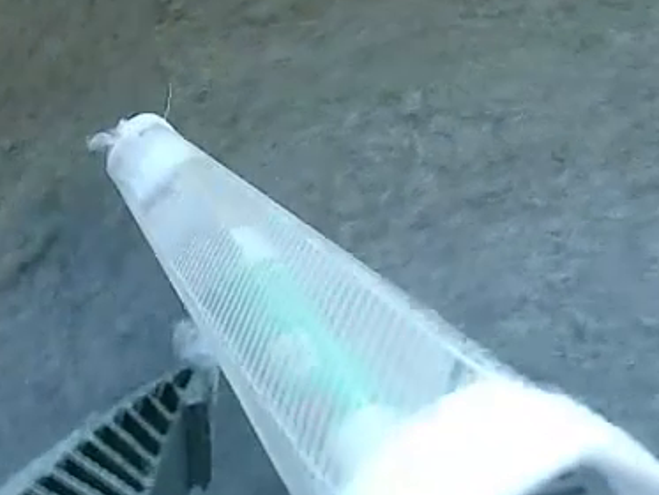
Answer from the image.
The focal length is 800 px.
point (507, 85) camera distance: 371 mm.
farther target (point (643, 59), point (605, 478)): Point (643, 59).
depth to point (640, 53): 372 mm.
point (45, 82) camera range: 404 mm.
